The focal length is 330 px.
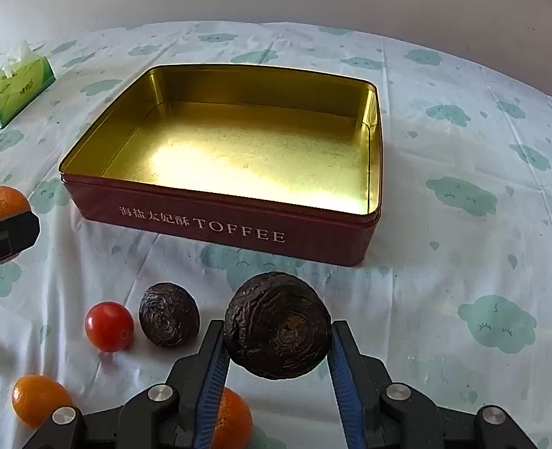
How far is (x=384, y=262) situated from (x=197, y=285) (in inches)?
5.06

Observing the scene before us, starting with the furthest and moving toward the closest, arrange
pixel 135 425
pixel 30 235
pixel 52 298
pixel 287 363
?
pixel 52 298 → pixel 30 235 → pixel 287 363 → pixel 135 425

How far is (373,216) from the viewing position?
18.6cm

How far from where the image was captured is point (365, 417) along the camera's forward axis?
6.7 cm

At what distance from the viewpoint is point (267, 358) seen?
4.02 inches

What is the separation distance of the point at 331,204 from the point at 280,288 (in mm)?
154

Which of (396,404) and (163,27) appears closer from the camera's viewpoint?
(396,404)

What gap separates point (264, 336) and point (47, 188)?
29.0 cm

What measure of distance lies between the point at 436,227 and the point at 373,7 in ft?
1.799

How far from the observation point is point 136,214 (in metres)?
0.223

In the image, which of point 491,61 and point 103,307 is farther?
point 491,61

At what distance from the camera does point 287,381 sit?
0.172 meters

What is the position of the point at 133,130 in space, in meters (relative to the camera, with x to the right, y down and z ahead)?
(-0.149, -0.101, 0.315)

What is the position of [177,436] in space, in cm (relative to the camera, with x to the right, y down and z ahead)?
(-2.3, 4.9, 6.2)

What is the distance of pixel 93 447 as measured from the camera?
0.189 feet

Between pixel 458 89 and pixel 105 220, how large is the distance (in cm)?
47.2

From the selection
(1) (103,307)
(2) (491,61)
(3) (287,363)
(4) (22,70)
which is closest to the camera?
(3) (287,363)

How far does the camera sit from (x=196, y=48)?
18.18 inches

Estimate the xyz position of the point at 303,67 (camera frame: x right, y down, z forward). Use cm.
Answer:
(3.6, -21.3, 40.9)

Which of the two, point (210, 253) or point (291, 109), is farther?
point (291, 109)

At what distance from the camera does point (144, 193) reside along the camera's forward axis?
0.665 ft

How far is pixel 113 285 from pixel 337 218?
0.513ft

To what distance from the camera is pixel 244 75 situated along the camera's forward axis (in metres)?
0.311
